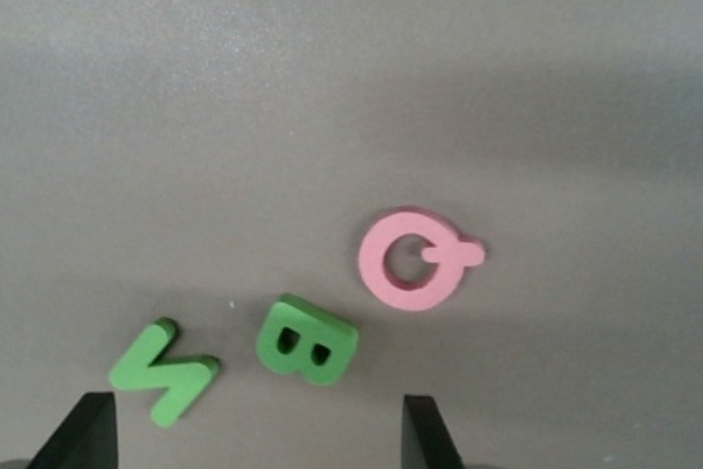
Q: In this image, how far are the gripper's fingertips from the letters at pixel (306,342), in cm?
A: It's 5.6 cm.
